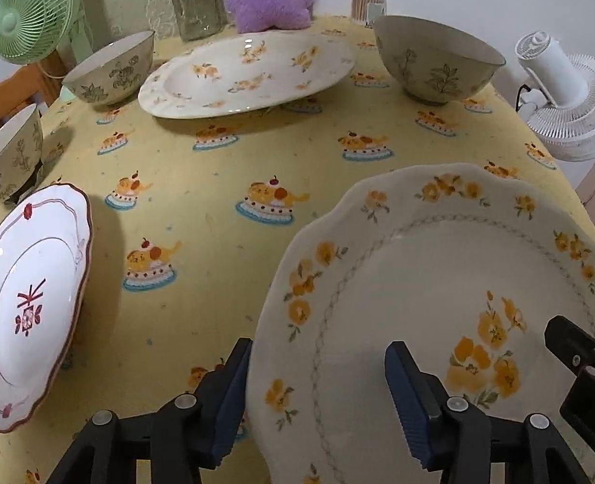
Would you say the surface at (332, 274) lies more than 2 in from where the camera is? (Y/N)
Y
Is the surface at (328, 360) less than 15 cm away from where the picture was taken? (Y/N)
Y
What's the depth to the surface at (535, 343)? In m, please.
The z-distance from the camera to the surface at (535, 343) is 0.113 m.
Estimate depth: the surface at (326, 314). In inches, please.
In camera coordinates, the surface at (326, 314) has a depth of 4.7 in.
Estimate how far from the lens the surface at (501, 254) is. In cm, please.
The surface at (501, 254) is at a depth of 13.7 cm.
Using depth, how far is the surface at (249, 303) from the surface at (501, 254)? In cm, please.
The direct distance between the surface at (249, 303) and the surface at (501, 254) works out to 14.0 cm.
